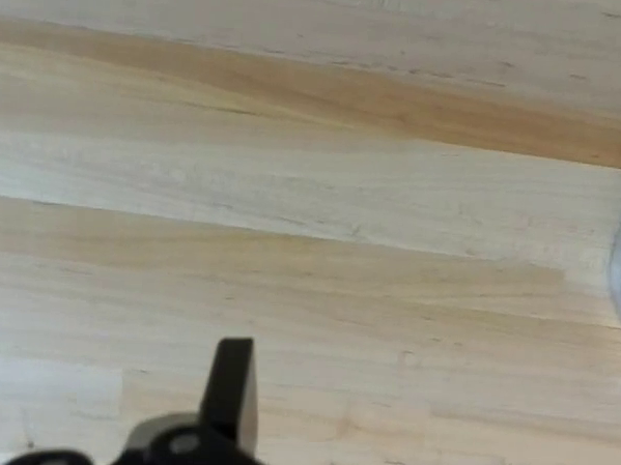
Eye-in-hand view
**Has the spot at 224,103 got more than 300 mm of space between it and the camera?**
yes

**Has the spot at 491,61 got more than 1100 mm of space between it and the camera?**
no

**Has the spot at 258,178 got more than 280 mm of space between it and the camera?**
yes

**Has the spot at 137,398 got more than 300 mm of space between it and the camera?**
yes

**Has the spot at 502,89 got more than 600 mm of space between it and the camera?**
no

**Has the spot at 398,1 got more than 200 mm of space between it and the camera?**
yes

